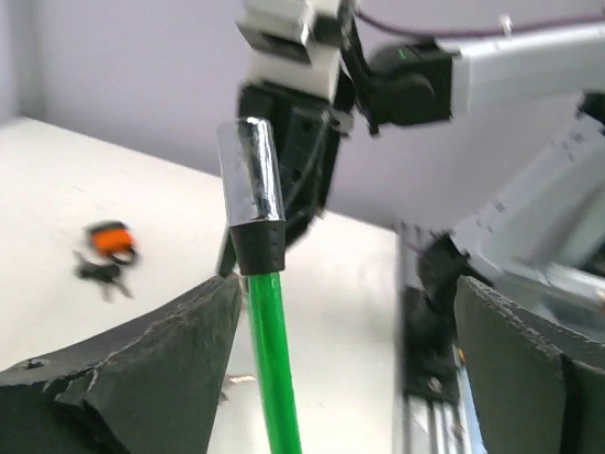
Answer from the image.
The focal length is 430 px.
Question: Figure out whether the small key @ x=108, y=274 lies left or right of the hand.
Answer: Left

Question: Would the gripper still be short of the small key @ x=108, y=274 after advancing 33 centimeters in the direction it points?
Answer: Nope

